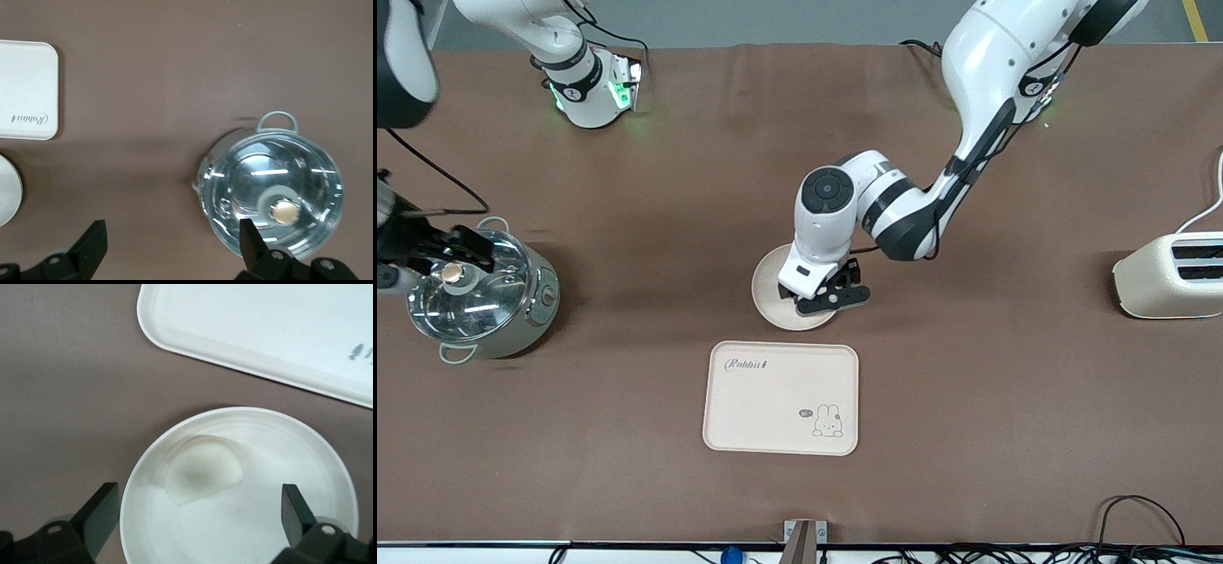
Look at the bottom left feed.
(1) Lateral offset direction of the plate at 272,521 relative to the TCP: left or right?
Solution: right
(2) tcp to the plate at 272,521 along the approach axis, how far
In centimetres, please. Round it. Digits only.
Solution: 8
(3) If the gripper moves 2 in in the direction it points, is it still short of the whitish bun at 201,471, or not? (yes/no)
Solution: Yes.
